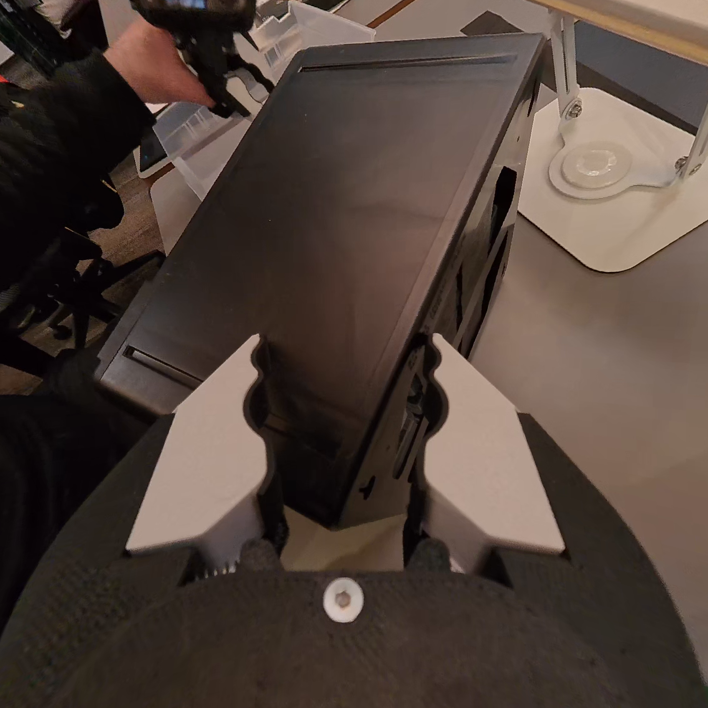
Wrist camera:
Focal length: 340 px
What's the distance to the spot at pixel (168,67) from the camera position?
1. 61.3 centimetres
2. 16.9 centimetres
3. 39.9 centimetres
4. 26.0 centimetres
3
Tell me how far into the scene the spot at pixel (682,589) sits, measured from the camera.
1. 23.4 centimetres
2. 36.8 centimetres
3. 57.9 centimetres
1
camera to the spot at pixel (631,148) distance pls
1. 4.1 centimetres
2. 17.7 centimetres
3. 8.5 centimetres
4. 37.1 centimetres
4
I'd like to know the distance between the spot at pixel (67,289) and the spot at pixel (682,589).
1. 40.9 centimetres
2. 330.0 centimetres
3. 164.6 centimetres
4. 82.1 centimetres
3
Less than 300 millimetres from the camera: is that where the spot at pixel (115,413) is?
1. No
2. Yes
1
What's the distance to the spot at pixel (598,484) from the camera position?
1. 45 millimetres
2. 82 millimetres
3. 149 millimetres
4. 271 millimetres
4
